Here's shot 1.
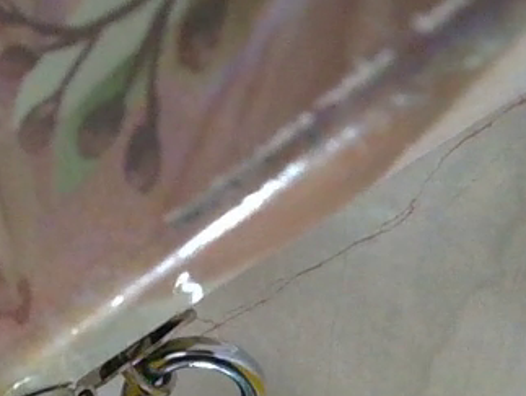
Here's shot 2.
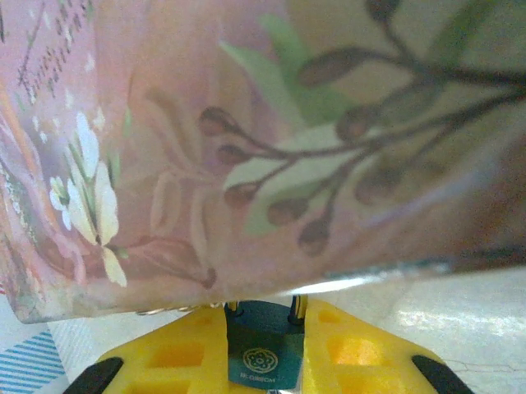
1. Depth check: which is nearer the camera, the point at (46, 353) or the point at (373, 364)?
point at (373, 364)
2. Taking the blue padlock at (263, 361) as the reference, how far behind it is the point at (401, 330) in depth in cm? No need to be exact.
4
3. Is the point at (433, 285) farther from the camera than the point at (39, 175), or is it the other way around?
point at (433, 285)
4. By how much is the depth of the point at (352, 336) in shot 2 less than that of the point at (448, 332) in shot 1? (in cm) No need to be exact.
5
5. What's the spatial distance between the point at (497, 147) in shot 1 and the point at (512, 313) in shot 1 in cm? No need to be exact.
3
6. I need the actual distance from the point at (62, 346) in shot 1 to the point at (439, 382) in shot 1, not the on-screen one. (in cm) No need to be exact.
8
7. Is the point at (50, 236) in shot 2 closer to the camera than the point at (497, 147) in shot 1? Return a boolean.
true
